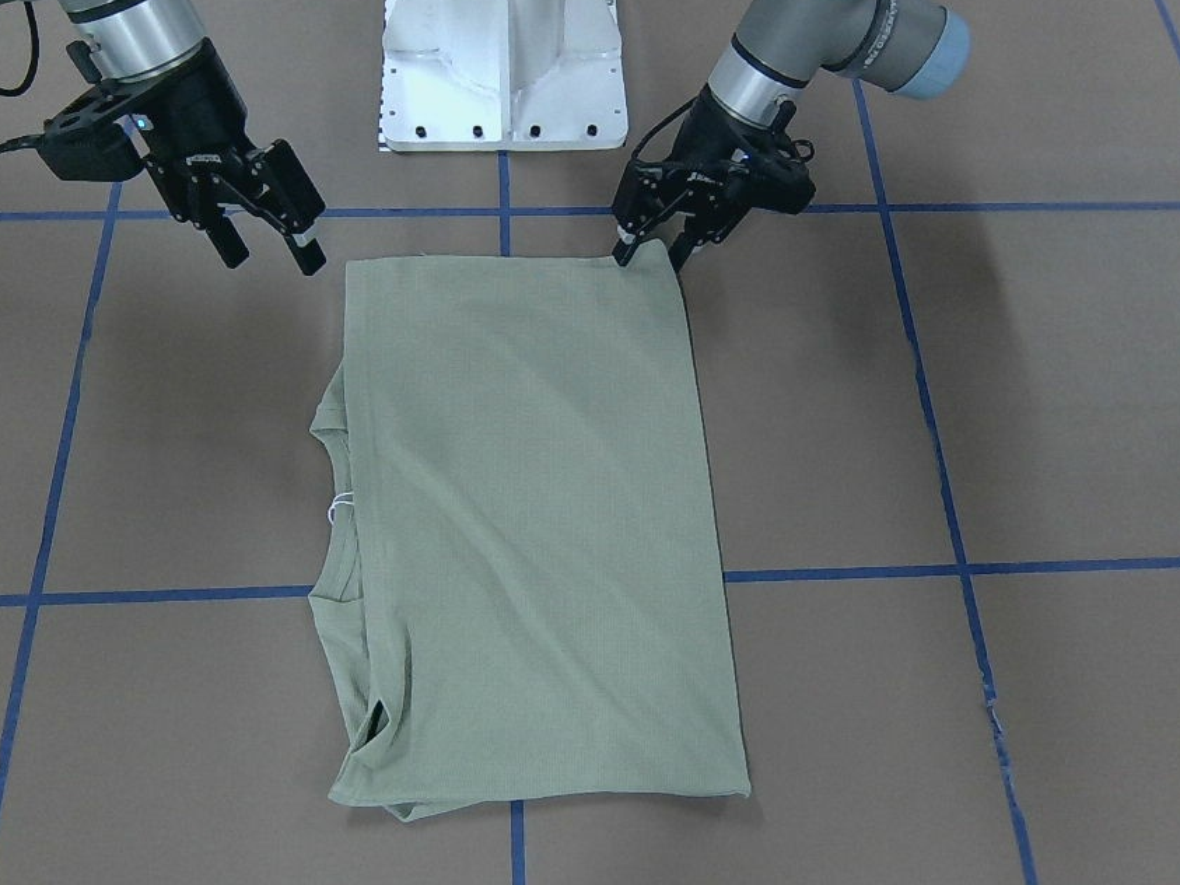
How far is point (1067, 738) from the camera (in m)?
0.801
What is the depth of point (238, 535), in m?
0.842
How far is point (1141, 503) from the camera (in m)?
0.890
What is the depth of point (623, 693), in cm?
77.3
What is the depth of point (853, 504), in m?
0.880
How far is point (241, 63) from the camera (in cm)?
107.1
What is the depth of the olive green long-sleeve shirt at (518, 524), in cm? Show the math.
Actual size ≈ 51.3 cm
Edges: (498, 249), (538, 798)
Size in the image = √((538 − 498)² + (798 − 249)²) = 550 px
Focal length ≈ 970 px
Distance = focal length × actual size / size in the image = 970 × 51.3 / 550 = 90.5 cm
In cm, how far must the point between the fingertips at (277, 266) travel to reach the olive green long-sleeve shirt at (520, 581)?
32.3
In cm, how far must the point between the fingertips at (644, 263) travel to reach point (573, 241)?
8.3
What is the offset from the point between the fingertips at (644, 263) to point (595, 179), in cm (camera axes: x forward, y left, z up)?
6.6, 4.7, 10.2
